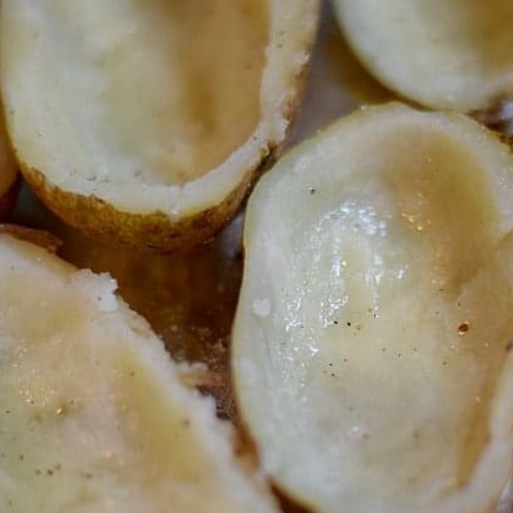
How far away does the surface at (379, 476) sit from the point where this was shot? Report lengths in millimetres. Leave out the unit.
247

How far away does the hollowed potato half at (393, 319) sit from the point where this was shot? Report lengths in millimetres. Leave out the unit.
266

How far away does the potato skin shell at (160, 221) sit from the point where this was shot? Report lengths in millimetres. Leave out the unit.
259

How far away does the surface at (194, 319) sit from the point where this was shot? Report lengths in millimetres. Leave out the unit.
275

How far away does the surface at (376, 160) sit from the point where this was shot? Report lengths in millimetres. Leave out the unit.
270

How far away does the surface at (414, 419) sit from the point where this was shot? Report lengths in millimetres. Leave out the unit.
255

